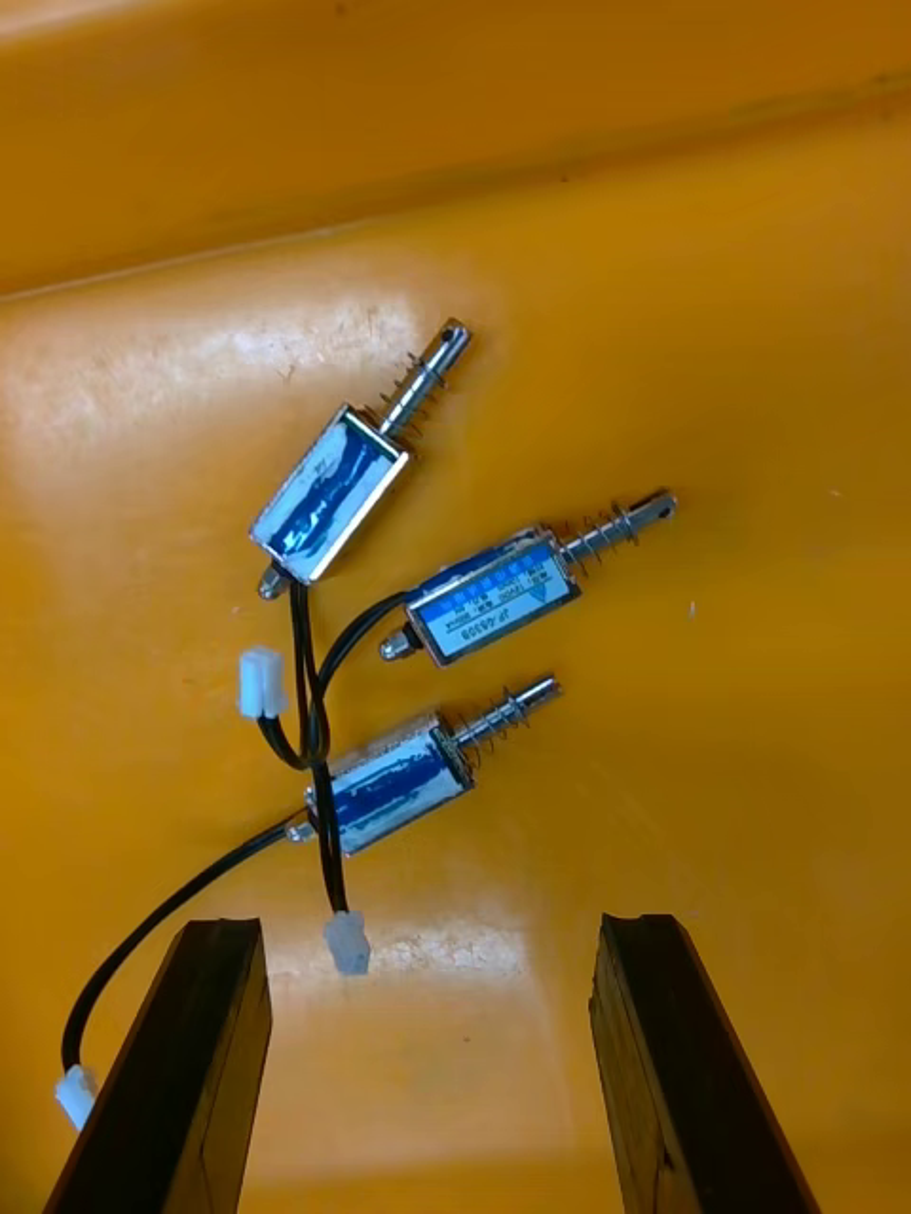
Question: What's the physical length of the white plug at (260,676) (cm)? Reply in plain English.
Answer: The length of the white plug at (260,676) is about 1.4 centimetres.

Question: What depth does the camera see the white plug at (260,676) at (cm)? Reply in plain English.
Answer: The estimated depth of the white plug at (260,676) from the camera is 15.2 centimetres.

